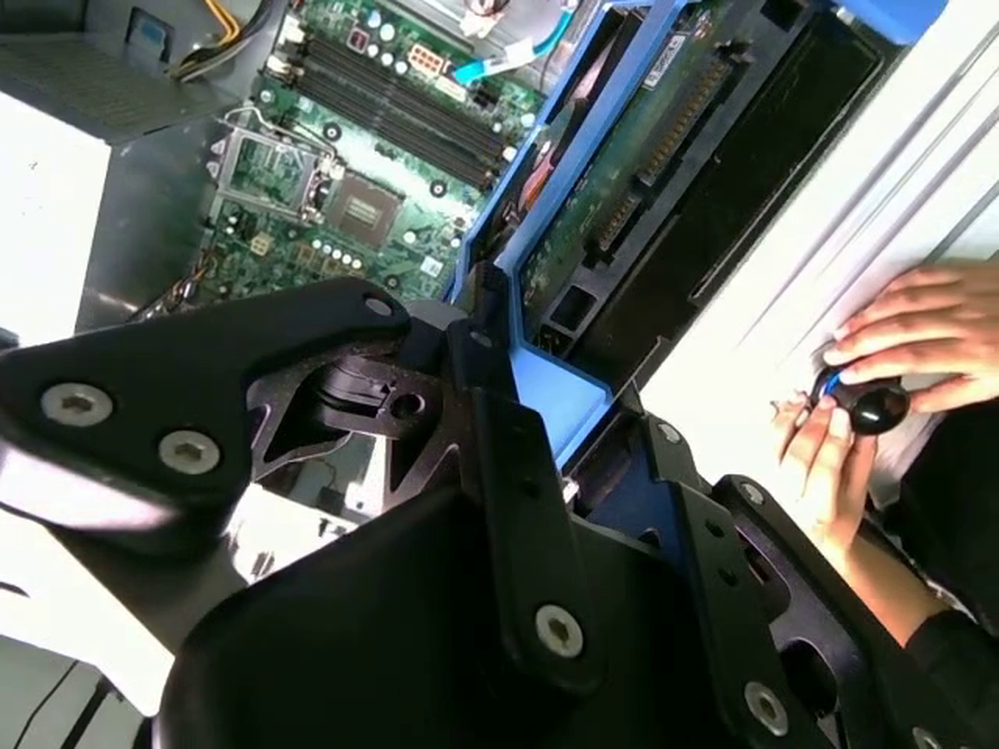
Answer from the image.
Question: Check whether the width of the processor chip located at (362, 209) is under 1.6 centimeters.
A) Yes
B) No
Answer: B)

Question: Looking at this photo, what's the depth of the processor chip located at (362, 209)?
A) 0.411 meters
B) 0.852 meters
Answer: A)

